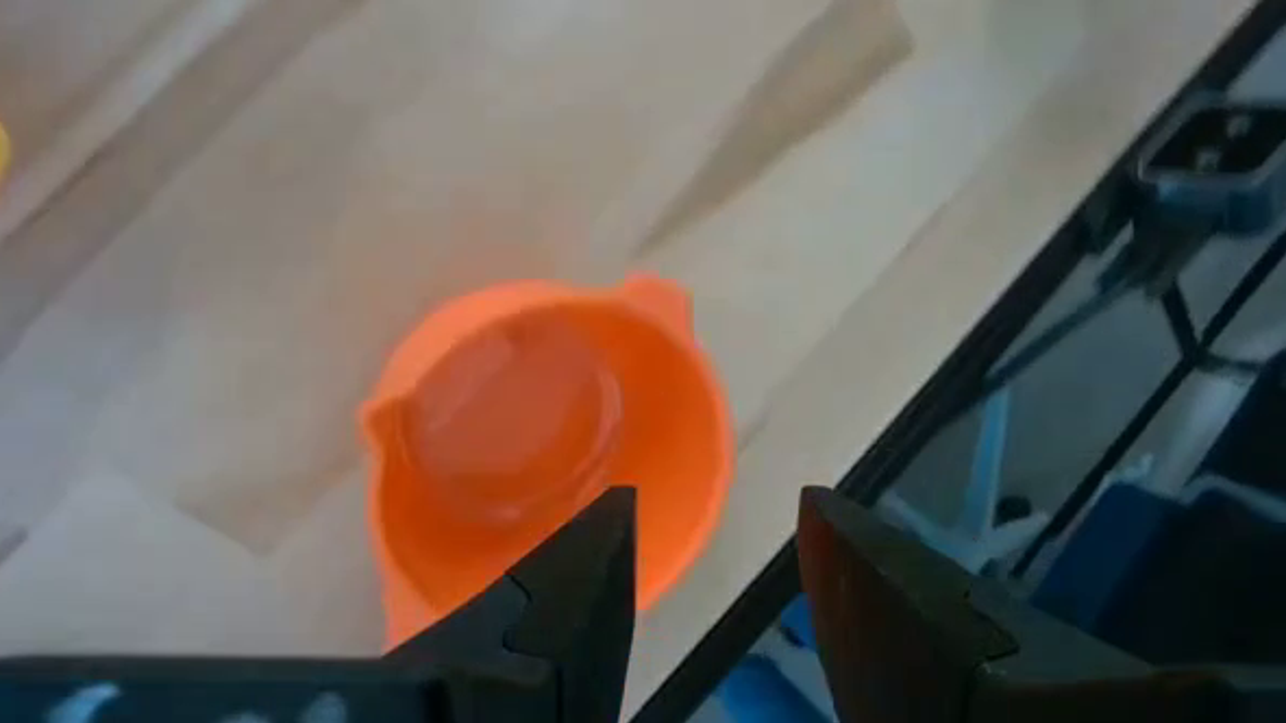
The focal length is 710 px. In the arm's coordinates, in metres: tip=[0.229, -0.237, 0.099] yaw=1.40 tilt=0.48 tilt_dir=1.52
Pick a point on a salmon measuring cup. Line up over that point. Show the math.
Salmon measuring cup: at (551, 401)
Going straight down, the gripper lands at: (528, 368)
Gap right in the image ≈ 0.006 m
Gap up in the image ≈ -0.011 m
Image right, in the arm's axes = (cos(yaw), sin(yaw)) = (cos(1.40), sin(1.40)) = (0.170, 0.985)
Image up, in the arm's axes = (-sin(yaw), cos(yaw)) = (-0.985, 0.170)
Move = gap right × image right + gap up × image up = 0.006 × (0.170, 0.985) + (-0.011) × (-0.985, 0.170) = (0.012, 0.004) m
Goal = tip + move = (0.229, -0.237) + (0.012, 0.004) = (0.241, -0.233) m
Distance to move = √(0.012² + 0.004²) = 0.013 m
Lined up before the move (within 0.02 m)? 0.013 < 0.02, so yes
